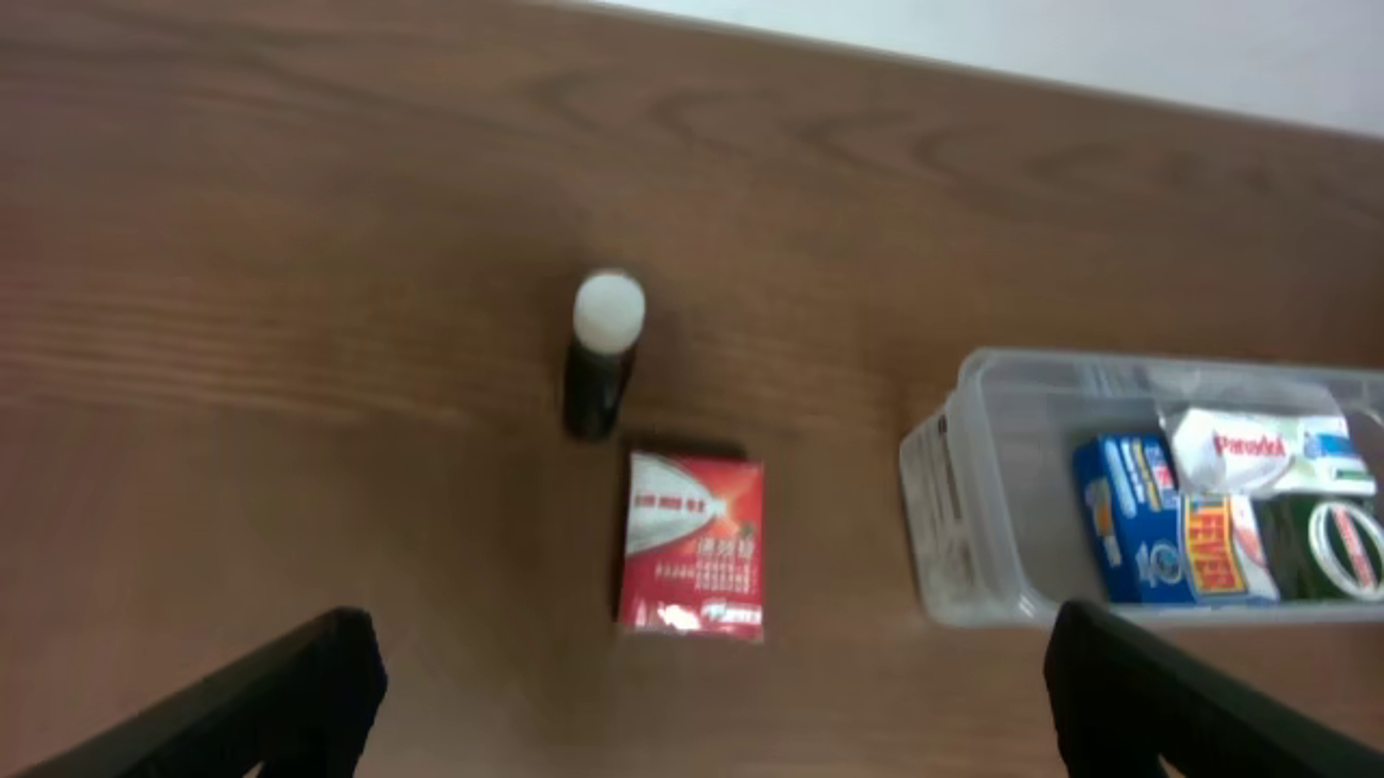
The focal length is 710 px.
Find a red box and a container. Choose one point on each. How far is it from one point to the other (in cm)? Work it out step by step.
Red box: at (695, 526), depth: about 34.6 cm
Container: at (997, 530), depth: about 31.0 cm
Difference in the image plane: about 13.4 cm
Depth difference = 34.6 - 31.0 = 3.6 cm
Straight-line distance = sqrt(difference in the image plane^2 + depth difference^2) = sqrt(13.4^2 + 3.6^2) = 13.9 cm
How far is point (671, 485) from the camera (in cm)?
35.4
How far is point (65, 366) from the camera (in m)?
0.35
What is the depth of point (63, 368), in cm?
34.9
